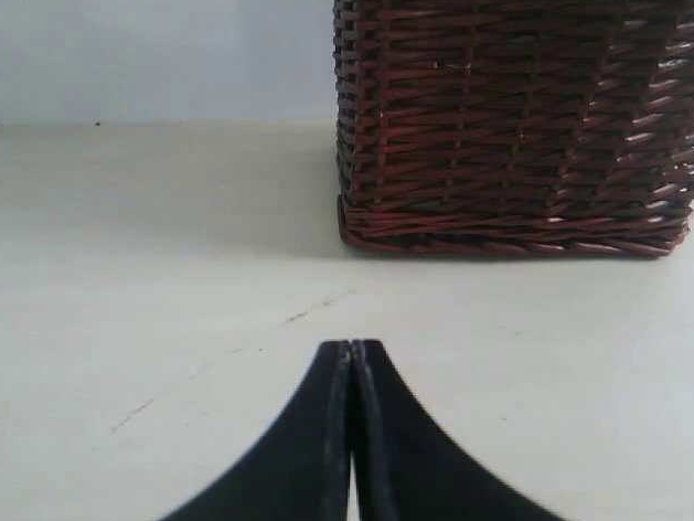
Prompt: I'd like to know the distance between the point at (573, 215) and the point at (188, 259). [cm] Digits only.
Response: 30

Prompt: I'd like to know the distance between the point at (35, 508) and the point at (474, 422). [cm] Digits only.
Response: 23

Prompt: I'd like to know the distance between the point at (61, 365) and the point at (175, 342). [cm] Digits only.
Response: 7

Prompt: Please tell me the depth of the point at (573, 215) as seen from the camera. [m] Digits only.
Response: 0.41

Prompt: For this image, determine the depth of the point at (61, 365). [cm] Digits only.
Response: 35

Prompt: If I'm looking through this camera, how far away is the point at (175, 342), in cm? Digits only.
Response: 36

